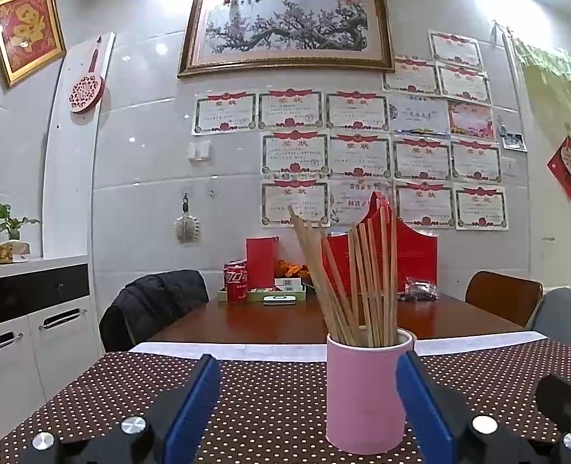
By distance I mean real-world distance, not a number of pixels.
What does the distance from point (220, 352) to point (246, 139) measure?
1012mm

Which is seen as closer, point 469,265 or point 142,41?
point 469,265

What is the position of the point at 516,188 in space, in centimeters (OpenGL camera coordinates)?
(106.6, 23.9, -126.9)

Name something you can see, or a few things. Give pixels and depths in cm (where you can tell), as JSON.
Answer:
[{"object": "pink cup", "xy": [366, 391], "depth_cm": 24.9}, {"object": "white sideboard", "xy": [2, 324]}, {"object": "red can", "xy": [237, 281], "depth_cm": 99.3}]

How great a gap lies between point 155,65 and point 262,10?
57.1 cm

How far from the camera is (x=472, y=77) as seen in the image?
1293mm

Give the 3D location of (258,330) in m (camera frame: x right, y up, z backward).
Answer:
(-0.059, -0.208, -0.680)

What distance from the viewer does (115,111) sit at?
139.3 cm

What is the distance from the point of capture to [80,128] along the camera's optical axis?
4.507ft

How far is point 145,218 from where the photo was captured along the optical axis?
136.9 cm

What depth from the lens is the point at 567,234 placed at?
4.384 ft

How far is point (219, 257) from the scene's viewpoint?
1.342 meters

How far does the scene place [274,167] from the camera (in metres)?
1.338

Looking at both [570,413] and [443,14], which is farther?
[443,14]

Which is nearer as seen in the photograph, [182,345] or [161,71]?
[182,345]

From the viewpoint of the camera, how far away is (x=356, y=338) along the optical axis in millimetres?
305

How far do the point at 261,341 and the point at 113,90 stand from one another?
147.4cm

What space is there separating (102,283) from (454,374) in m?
1.479
